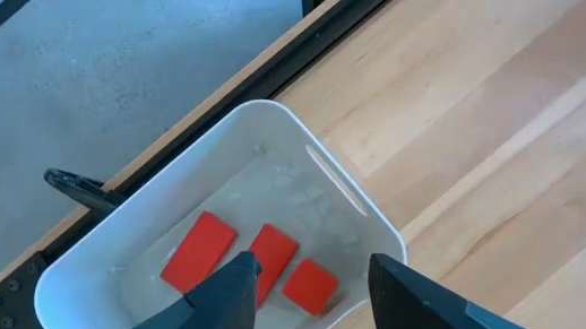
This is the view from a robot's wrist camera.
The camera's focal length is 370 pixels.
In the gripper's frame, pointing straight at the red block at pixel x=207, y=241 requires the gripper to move down.
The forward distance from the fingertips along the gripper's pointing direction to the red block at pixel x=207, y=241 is 6.0 in.
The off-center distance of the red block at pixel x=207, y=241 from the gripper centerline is 2.6 in left.
